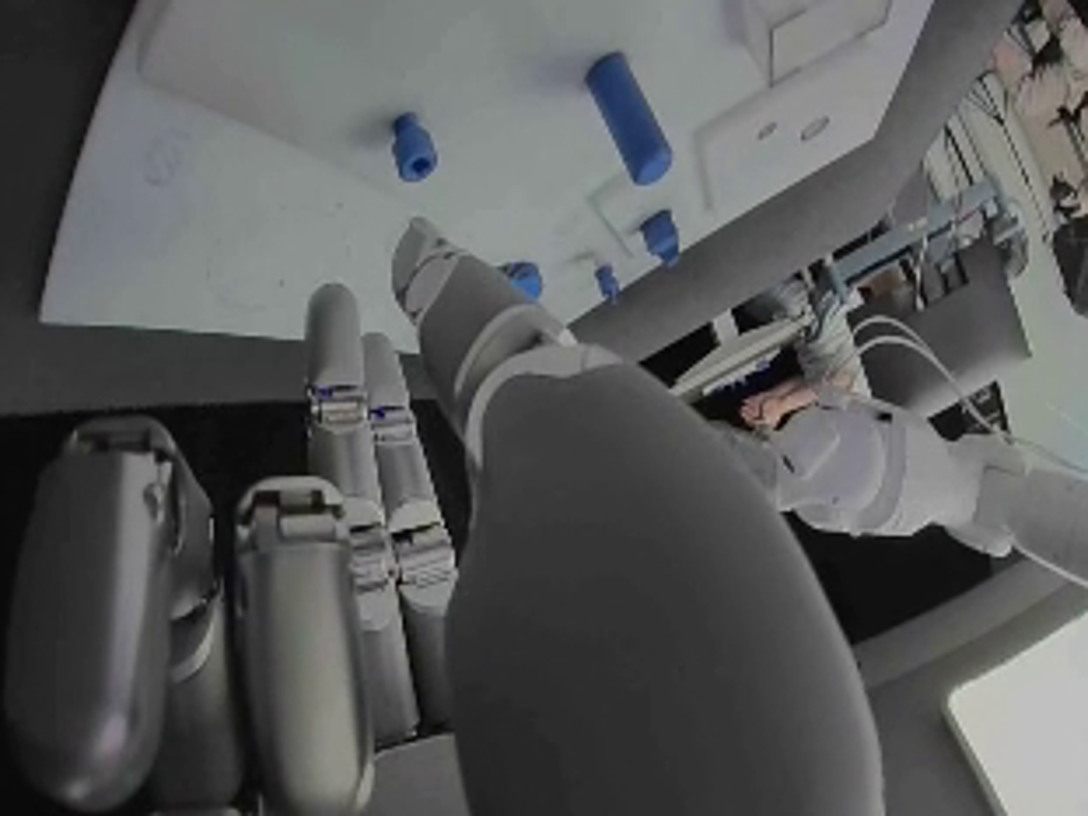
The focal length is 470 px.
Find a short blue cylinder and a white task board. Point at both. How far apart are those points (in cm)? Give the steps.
Short blue cylinder: at (631, 120), depth ≈ 13.9 cm
White task board: at (246, 159), depth ≈ 13.5 cm
Gap across the image ≈ 13.0 cm
Depth gap = 13.9 - 13.5 = 0.4 cm
Distance = √(gap across the image² + depth gap²) = √(13.0² + 0.4²) = 13.0 cm
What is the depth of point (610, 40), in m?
0.14
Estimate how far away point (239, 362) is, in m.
0.26
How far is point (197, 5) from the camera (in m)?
0.08
